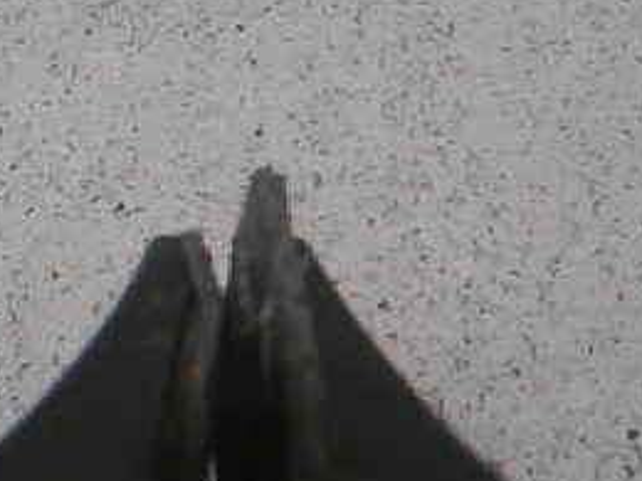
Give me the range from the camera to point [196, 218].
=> That's 0.298 meters.
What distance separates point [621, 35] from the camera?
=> That's 0.330 meters.
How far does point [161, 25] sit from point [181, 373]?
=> Close to 0.237 meters.
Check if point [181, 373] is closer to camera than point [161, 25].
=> yes
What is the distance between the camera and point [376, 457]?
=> About 0.083 meters from the camera.
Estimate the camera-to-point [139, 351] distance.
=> I'd estimate 0.097 meters.
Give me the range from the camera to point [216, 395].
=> Around 0.109 meters.
